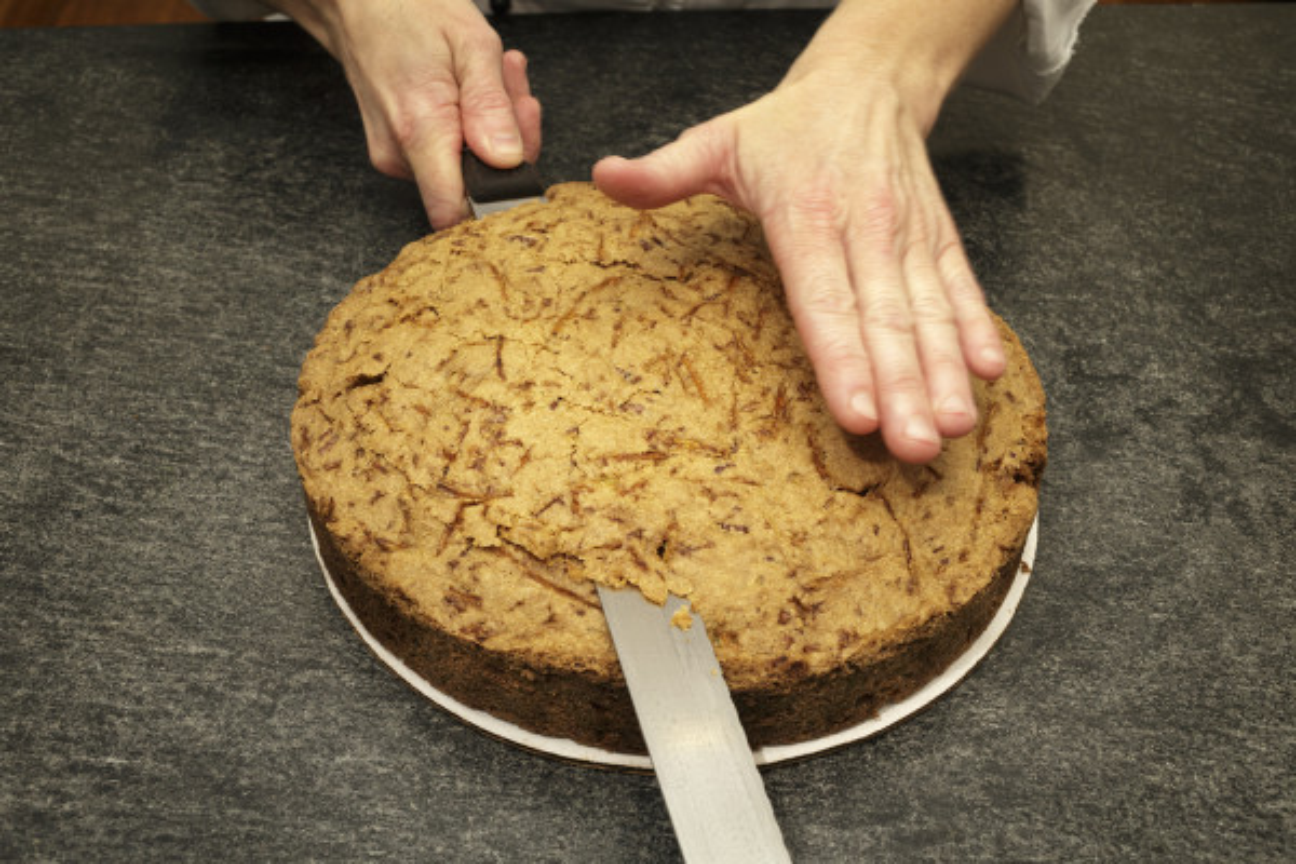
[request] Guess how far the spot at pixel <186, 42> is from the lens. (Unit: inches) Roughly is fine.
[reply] 36 inches
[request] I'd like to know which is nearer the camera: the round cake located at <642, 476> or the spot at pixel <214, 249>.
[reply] the round cake located at <642, 476>
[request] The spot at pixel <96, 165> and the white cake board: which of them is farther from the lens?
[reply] the spot at pixel <96, 165>
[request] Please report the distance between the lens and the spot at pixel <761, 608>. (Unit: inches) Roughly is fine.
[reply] 23 inches
